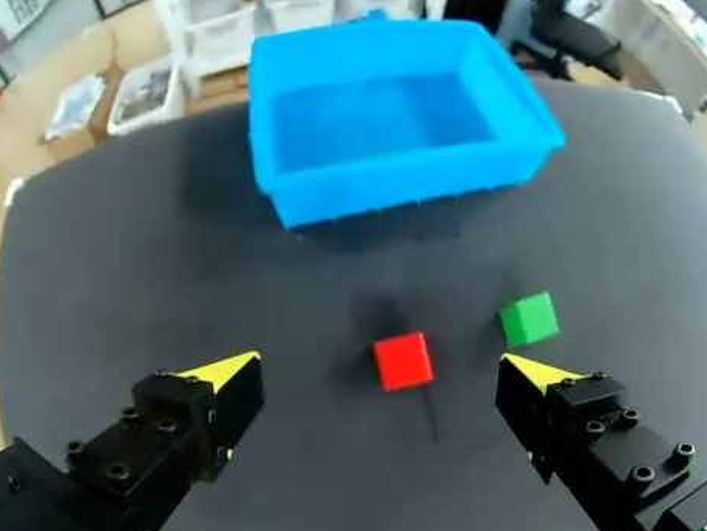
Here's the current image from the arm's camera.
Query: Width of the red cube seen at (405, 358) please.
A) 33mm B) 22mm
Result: A
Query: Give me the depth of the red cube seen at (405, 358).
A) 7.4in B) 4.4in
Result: A
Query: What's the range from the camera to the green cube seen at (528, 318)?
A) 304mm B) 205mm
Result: B
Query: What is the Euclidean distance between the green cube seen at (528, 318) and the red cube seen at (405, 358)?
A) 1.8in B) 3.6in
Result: B
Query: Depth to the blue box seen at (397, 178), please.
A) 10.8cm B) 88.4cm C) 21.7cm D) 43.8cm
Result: C
